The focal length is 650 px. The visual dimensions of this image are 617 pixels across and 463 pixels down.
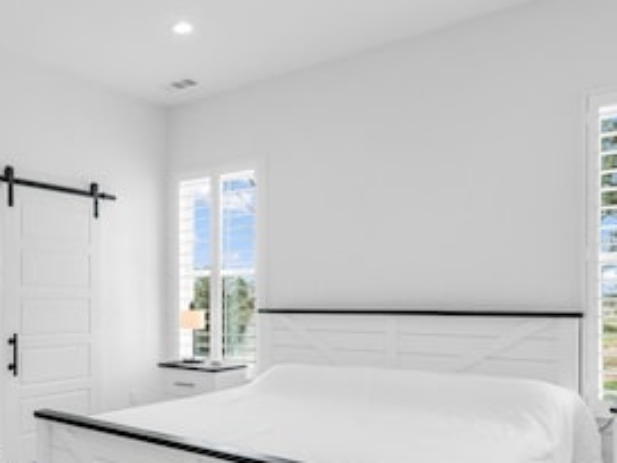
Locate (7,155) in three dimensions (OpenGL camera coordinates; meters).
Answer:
(-2.05, 0.53, -4.16)

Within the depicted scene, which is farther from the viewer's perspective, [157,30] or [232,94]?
[232,94]

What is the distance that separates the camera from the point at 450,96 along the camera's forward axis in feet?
14.4

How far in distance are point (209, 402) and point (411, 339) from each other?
1381 millimetres

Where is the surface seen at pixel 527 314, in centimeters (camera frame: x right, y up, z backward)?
(116, -48, -392)

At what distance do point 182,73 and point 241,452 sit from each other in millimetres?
3334

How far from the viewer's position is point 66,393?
4.47 metres

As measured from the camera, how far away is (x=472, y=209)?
167 inches

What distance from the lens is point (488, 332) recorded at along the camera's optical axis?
4003 mm

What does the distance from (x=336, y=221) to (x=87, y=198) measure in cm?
188

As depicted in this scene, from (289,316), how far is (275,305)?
0.26m

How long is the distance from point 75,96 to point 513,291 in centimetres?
330

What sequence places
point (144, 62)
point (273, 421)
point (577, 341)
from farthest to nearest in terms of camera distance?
point (144, 62) → point (577, 341) → point (273, 421)

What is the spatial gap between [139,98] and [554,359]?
11.8 ft

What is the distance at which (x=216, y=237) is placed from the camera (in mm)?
5260

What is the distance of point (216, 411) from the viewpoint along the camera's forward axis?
3206 millimetres

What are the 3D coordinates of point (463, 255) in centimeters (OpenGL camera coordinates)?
(89, -16, -424)

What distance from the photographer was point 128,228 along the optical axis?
5.17m

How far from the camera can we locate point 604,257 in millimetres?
3895

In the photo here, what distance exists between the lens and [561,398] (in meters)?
3.50

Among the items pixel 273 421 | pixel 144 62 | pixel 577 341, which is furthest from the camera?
pixel 144 62

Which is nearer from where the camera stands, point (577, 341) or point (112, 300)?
point (577, 341)

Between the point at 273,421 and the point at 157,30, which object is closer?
the point at 273,421
